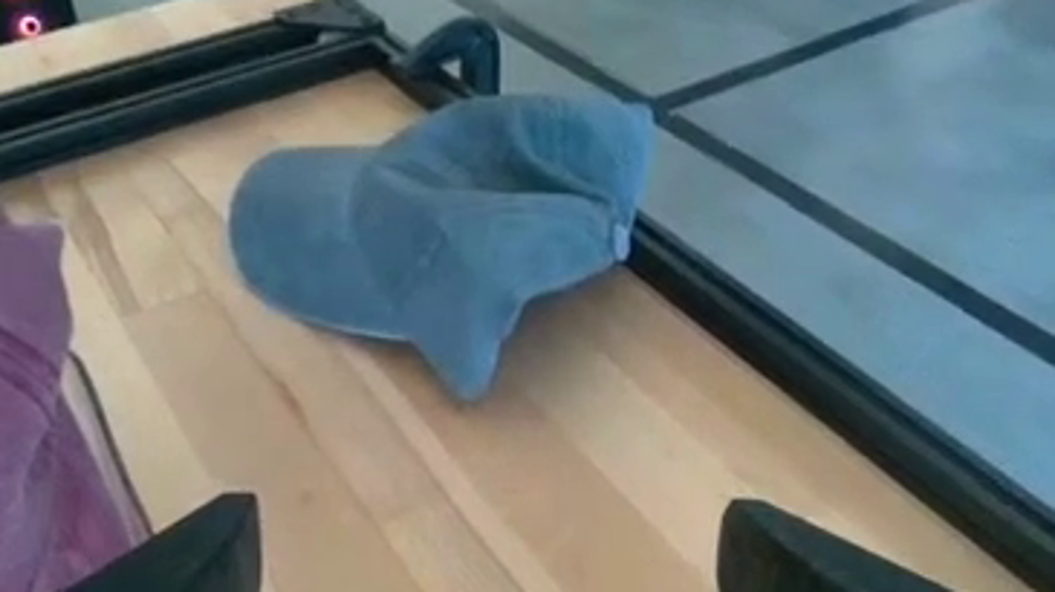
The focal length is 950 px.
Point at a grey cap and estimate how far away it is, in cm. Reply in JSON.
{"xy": [403, 238], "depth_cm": 41.5}
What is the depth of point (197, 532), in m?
0.09
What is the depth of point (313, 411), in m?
0.42
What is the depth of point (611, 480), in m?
0.39
